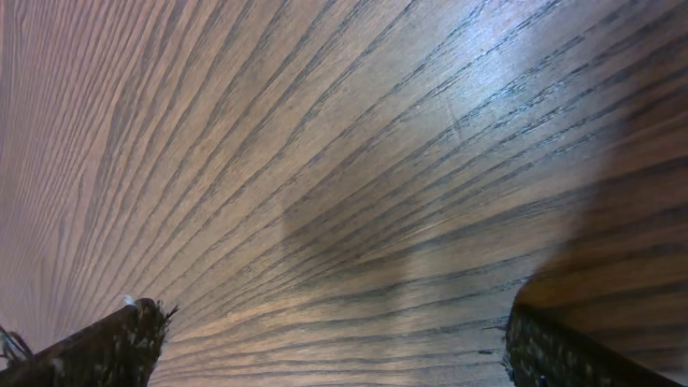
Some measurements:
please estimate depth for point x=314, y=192 It's roughly 0.121 metres from the lens.
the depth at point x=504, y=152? 0.085 metres.
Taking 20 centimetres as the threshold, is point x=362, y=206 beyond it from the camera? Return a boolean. False
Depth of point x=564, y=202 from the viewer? About 0.081 metres.
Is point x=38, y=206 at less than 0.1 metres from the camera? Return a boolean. False
